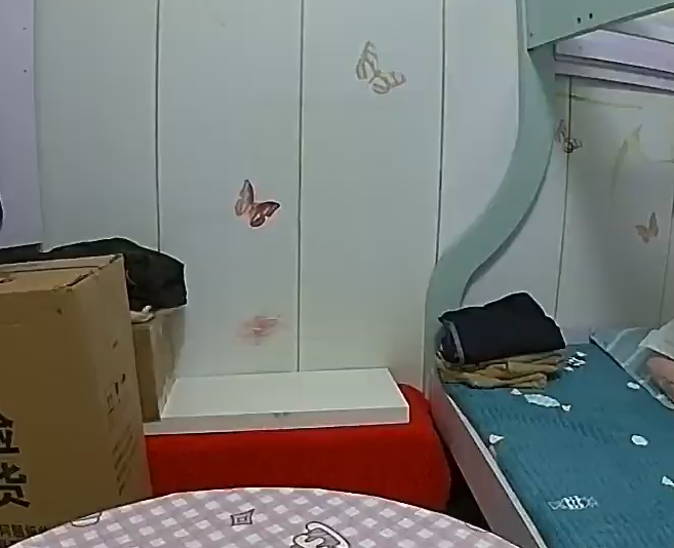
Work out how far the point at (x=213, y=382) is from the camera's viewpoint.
1.76 meters
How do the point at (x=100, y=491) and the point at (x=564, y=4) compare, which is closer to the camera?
the point at (x=100, y=491)
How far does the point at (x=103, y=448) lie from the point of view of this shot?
1.10 meters
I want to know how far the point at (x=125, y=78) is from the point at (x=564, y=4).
1.17 meters
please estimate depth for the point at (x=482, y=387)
1.60 meters
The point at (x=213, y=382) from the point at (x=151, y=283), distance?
0.38 meters
